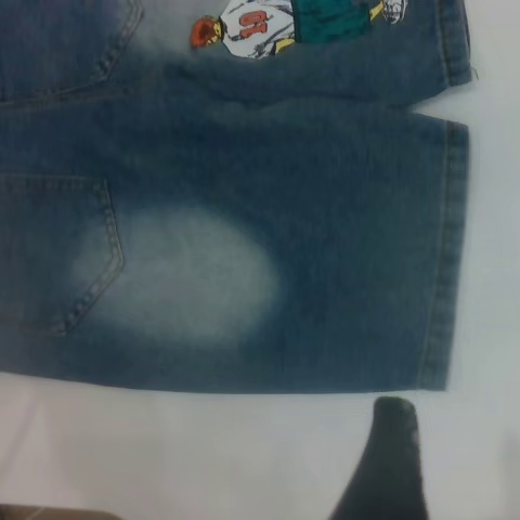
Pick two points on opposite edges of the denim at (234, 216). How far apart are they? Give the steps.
Actual span ≈ 25.3 cm
Edges: (234, 56), (234, 391)
Span in pixels = 391 - 56 = 335 px
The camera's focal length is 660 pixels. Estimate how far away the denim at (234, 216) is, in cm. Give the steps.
Distance from the camera = focal length · actual span / span in pixels = 660 · 25.3 / 335 = 49.8 cm
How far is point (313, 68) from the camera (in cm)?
49.4
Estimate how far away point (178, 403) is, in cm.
45.8
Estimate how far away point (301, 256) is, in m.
0.46
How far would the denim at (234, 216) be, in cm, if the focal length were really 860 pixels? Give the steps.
Distance from the camera = focal length · actual span / span in pixels = 860 · 25.3 / 335 = 64.9 cm
